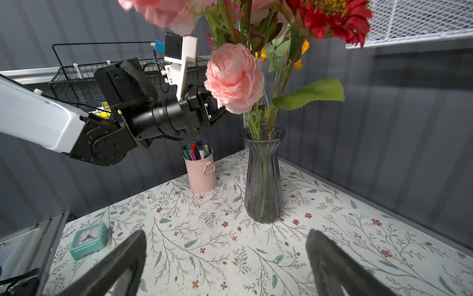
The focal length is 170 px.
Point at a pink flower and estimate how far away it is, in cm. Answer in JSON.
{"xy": [235, 78], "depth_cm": 18.7}
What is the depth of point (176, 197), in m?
0.53
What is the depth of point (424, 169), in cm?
37.2
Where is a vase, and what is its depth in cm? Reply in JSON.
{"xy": [263, 193], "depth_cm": 38.8}
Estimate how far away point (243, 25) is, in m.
0.19
